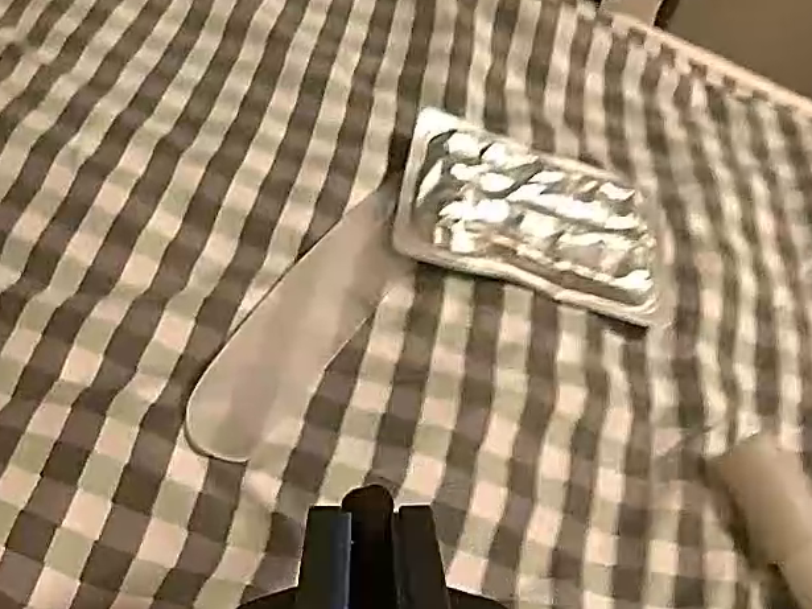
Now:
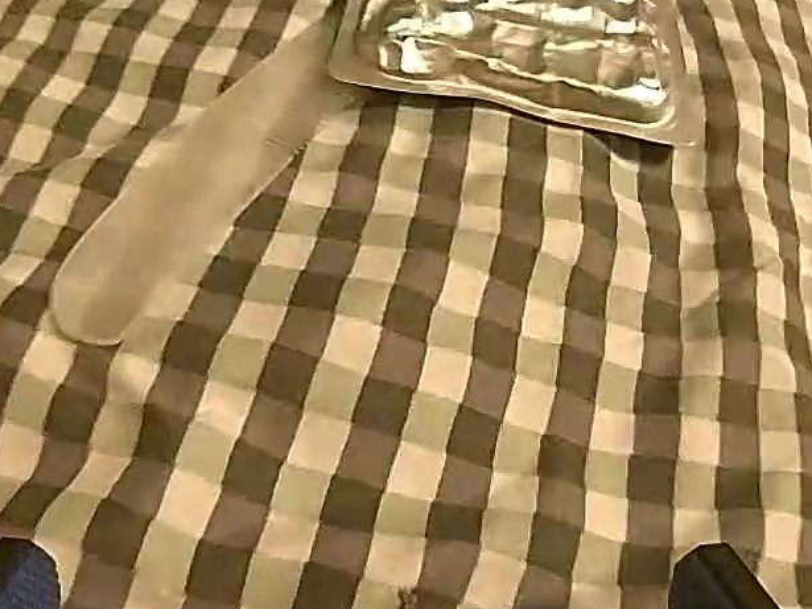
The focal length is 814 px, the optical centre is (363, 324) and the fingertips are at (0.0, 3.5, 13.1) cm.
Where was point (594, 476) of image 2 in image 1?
[589, 580]
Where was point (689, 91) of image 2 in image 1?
[666, 278]
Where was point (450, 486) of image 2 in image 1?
[491, 584]
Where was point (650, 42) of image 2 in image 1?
[640, 238]
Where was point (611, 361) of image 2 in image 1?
[601, 495]
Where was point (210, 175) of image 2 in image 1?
[305, 324]
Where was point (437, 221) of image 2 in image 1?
[480, 380]
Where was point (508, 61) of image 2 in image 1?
[533, 248]
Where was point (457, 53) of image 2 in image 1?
[494, 238]
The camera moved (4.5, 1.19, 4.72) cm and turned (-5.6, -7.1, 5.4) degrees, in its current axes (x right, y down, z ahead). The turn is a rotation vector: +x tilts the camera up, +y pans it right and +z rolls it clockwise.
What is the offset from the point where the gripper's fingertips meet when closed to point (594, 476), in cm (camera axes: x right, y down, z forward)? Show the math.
In image 1: (589, 580)
Lens distortion: too large to triangulate
Estimated depth ≈ 15.0 cm
Right of the camera ≈ 4.4 cm
Down from the camera ≈ 2.9 cm
Offset = (right, down, depth) - fingertips = (4.4, 2.9, 15.0) - (0.0, 3.5, 13.1) = (4.4, -0.6, 1.9) cm
Between the fingers? no
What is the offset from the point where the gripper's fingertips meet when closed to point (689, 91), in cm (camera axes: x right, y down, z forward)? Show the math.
In image 1: (666, 278)
Lens distortion: too large to triangulate
Estimated depth ≈ 20.9 cm
Right of the camera ≈ 9.2 cm
Down from the camera ≈ -6.5 cm
Offset = (right, down, depth) - fingertips = (9.2, -6.5, 20.9) - (0.0, 3.5, 13.1) = (9.2, -10.0, 7.8) cm
Between the fingers? no
